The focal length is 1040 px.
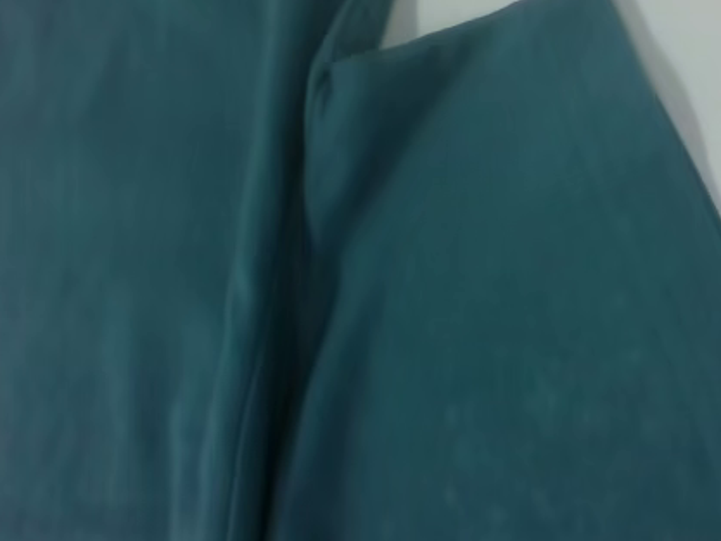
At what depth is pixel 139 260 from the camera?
0.292 m

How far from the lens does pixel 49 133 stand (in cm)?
32.8

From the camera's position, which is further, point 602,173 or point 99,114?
point 99,114

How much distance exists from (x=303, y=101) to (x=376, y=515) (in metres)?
0.110

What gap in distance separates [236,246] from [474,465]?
8.9 cm

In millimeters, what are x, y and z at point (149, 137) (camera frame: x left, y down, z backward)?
(60, -38, -306)

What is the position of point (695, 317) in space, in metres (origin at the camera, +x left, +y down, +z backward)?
(-0.069, 0.010, -0.212)

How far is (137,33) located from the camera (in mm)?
324

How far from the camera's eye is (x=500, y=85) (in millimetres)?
252

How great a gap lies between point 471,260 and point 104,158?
125 millimetres

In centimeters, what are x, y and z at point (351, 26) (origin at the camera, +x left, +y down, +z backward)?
(0.2, -6.5, -27.9)

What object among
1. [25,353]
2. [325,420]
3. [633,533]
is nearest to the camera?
[633,533]

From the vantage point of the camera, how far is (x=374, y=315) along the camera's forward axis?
0.826ft

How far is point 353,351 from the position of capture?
9.91 inches

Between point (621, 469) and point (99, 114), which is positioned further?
point (99, 114)

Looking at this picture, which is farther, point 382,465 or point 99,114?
point 99,114

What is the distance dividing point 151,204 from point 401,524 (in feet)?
0.390

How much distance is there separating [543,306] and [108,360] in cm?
12.1

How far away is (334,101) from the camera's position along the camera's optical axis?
27.3 cm

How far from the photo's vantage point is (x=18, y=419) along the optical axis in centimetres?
29.5

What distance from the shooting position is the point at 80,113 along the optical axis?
32.4 cm

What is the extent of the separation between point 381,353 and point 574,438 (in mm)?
52

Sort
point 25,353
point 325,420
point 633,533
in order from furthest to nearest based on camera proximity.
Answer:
1. point 25,353
2. point 325,420
3. point 633,533
